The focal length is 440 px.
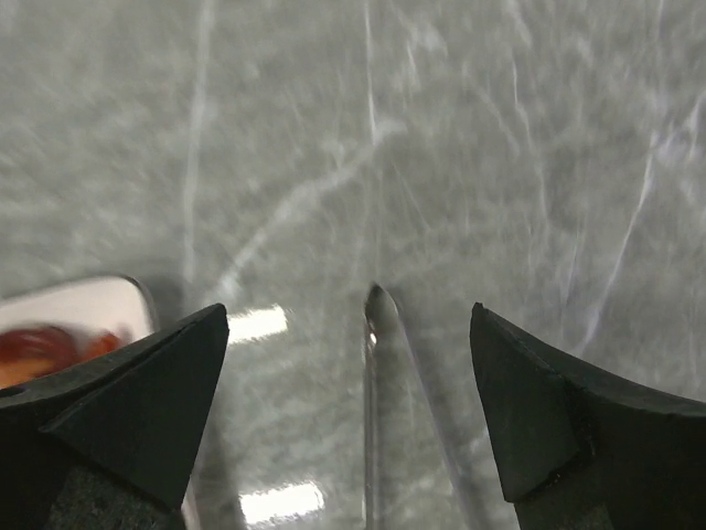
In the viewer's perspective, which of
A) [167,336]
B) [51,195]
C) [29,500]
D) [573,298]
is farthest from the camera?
[51,195]

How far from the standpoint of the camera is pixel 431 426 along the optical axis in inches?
10.06

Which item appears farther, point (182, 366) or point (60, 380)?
point (182, 366)

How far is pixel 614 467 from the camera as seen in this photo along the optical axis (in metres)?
0.062

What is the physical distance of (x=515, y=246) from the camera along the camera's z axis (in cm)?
26.6

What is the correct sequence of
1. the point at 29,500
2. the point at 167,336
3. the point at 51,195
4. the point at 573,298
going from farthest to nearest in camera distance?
the point at 51,195, the point at 573,298, the point at 167,336, the point at 29,500

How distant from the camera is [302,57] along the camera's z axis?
0.946ft

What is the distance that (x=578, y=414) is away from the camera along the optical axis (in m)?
0.073

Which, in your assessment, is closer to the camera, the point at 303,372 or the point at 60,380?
the point at 60,380

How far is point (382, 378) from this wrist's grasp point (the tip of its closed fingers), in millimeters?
123

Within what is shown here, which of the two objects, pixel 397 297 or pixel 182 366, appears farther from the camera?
pixel 397 297

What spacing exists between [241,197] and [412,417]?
17.3 cm

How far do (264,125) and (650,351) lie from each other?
0.276 m

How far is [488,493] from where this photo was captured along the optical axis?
0.249m

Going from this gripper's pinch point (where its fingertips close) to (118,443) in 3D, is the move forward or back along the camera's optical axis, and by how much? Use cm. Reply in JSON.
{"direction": "back", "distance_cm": 6.4}

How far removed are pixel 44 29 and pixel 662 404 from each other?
0.403 metres

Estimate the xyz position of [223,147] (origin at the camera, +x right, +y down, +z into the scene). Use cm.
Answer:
(-9.0, -7.5, 28.4)

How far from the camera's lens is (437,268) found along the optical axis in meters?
0.267

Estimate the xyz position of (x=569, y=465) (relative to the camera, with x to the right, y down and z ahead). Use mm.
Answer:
(37, 36, 76)

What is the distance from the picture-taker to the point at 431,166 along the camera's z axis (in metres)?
0.275

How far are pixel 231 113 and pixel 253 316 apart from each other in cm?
13.5

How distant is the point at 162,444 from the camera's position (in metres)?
0.103

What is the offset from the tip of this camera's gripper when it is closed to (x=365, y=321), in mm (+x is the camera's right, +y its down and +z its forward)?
(8, 18, 116)

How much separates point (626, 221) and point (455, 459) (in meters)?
0.177

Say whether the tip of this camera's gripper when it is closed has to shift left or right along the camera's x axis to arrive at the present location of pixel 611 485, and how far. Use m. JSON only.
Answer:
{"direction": "right", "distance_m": 0.043}

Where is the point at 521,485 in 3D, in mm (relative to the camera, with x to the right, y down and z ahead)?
(37, 52, 100)

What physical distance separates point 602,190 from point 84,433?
0.286m
